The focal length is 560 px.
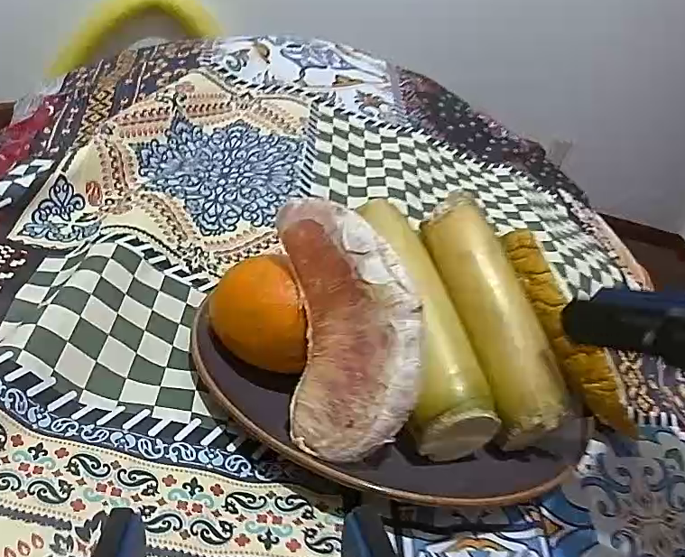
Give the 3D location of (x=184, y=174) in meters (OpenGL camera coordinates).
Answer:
(-0.104, 0.072, -0.361)

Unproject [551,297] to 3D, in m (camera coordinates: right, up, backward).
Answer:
(0.092, -0.005, -0.232)

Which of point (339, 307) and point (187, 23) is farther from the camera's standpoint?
point (187, 23)

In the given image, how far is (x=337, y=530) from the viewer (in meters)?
0.180

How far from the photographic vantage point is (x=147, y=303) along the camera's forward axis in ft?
0.815

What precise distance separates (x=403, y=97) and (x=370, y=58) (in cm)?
9.0

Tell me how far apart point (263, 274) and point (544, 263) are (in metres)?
0.123

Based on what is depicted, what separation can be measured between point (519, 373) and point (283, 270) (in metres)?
0.104

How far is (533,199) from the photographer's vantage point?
485mm

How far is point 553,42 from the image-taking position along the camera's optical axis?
57.02 inches

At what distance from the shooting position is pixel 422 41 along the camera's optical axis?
54.45 inches

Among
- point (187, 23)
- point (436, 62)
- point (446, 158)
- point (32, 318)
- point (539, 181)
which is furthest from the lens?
point (436, 62)

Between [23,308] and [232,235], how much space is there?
5.69 inches

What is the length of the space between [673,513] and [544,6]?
151.2 centimetres

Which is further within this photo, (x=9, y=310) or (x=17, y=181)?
(x=17, y=181)

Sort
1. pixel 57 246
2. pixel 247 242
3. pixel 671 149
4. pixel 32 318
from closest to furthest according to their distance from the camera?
pixel 32 318
pixel 57 246
pixel 247 242
pixel 671 149

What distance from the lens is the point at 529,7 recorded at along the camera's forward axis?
136.5cm

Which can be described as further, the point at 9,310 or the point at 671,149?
the point at 671,149

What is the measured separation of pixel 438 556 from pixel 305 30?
4.383 feet

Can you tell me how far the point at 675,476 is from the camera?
237 millimetres

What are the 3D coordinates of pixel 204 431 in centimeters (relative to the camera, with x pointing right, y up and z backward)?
(-5.2, -5.7, -19.9)

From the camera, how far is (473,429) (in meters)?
0.199

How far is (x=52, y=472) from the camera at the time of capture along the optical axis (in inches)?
6.24
